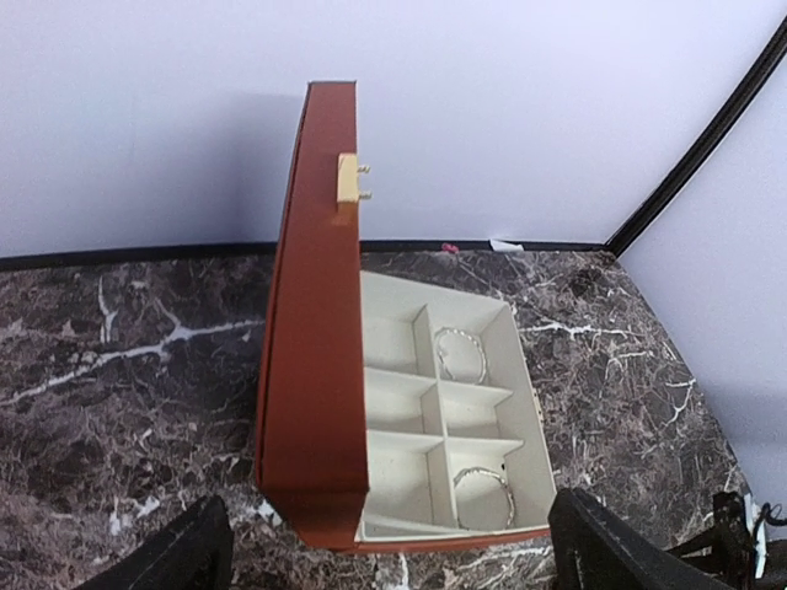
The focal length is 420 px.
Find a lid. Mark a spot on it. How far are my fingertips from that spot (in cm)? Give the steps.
Where the fingertips would meet: at (393, 520), depth ≈ 9.2 cm
Lid: at (312, 478), depth ≈ 9.4 cm
Forward = object depth - fingertip depth = 9.4 - 9.2 = 0.2 cm
Right of the fingertips ≈ -1.9 cm
Down from the fingertips ≈ -1.0 cm
Straight-line distance = √(forward² + right² + down²) = √(0.2² + (-1.9)² + (-1.0)²) = 2.2 cm
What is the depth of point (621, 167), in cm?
58.8
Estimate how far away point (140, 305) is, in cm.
33.4
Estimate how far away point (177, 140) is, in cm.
31.4
